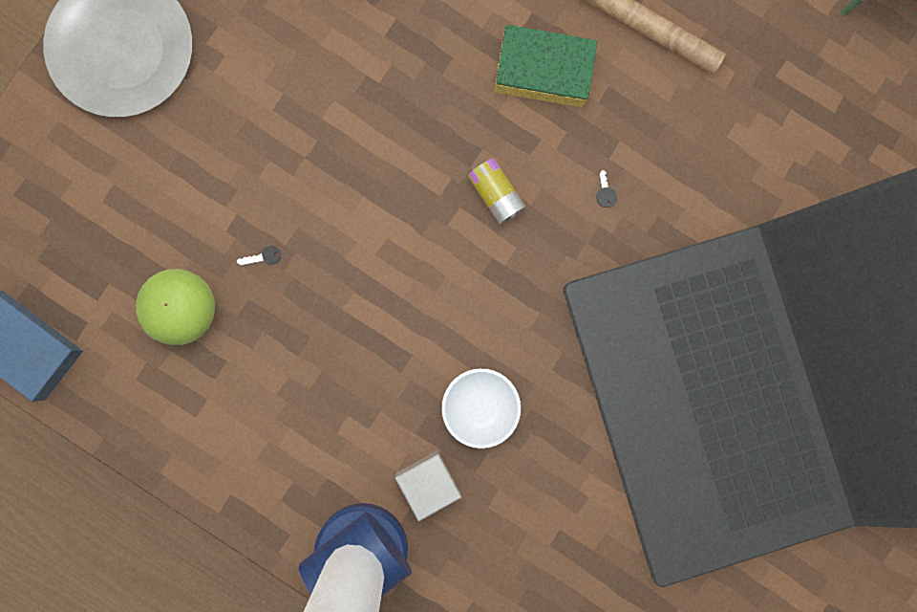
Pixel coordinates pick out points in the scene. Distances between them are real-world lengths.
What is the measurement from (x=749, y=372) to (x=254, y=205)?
0.547 meters

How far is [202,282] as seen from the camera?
3.105 feet

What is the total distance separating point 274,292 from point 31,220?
0.263 m

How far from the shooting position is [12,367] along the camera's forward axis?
0.943 metres

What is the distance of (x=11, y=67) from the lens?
1830 millimetres

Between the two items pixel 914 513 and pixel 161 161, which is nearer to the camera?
pixel 914 513

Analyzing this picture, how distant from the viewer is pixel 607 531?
0.987 m

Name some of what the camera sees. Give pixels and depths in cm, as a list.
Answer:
- battery [496,191]: 97.3 cm
- bowl [480,408]: 98.7 cm

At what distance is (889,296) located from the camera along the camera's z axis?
0.883 m

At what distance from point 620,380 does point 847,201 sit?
11.05 inches

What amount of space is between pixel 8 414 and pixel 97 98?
1.019m

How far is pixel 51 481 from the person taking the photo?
5.842ft

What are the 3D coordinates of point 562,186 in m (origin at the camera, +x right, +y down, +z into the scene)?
(0.110, -0.126, 1.009)

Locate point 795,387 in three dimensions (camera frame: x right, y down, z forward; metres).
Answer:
(0.351, 0.085, 0.990)

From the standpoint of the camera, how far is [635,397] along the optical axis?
98.5 centimetres

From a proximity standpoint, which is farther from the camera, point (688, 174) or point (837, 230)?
point (688, 174)

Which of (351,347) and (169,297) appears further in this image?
(351,347)

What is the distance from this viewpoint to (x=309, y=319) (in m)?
0.991
